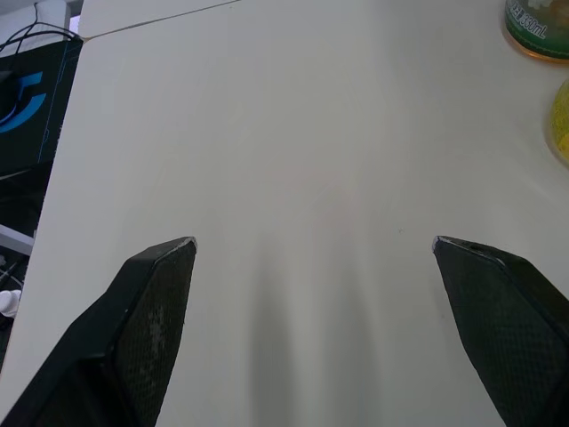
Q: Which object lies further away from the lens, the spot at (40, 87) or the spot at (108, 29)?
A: the spot at (40, 87)
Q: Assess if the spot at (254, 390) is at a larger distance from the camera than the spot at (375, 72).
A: no
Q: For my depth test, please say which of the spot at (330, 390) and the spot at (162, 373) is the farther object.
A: the spot at (330, 390)
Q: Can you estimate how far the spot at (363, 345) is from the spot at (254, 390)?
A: roughly 5.0 cm
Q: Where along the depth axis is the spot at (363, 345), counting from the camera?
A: roughly 14.6 cm
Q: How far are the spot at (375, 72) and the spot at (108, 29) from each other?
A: roughly 21.2 cm
